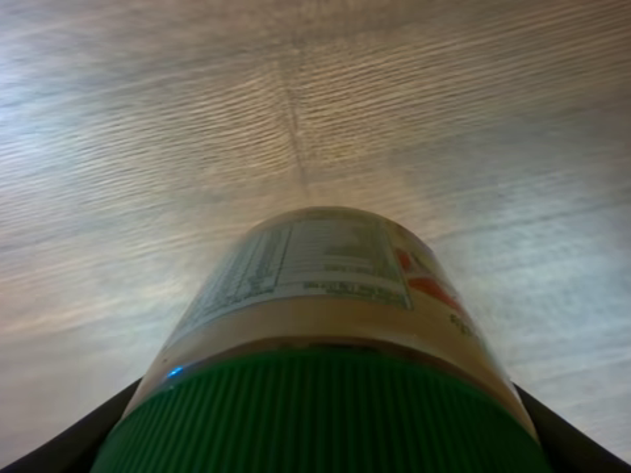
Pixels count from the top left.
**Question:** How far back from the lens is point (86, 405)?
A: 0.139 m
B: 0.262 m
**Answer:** B

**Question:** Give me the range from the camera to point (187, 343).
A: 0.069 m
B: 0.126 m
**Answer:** A

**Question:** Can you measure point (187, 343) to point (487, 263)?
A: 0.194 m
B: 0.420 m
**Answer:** A

